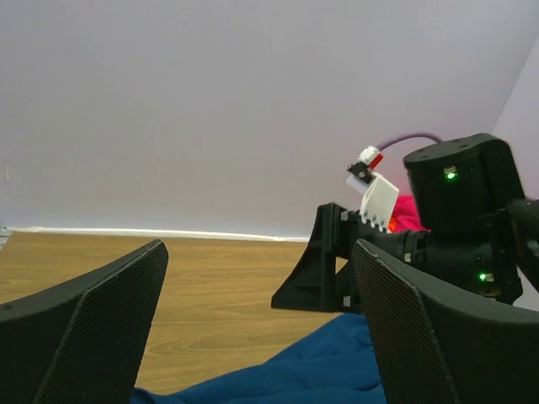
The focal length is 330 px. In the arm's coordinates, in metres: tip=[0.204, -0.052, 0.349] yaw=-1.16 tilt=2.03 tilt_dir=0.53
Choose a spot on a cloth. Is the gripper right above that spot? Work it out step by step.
Cloth: pixel (330, 366)
Where the gripper would land: below the image
Gap right in the image ≈ 0.174 m
Gap up in the image ≈ 0.246 m
Image right, in the arm's axes = (cos(yaw), sin(yaw)) = (cos(-1.16), sin(-1.16)) = (0.399, -0.917)
Image up, in the arm's axes = (-sin(yaw), cos(yaw)) = (0.917, 0.399)
Move = gap right · image right + gap up · image up = 0.174 · (0.399, -0.917) + 0.246 · (0.917, 0.399) = (0.295, -0.061) m
New position = tip + move = (0.204, -0.052) + (0.295, -0.061) = (0.499, -0.113) m
Distance to move = √(0.295² + (-0.061)²) = 0.301 m
Lined up (within 0.02 m)? 0.301 ≥ 0.02, so no
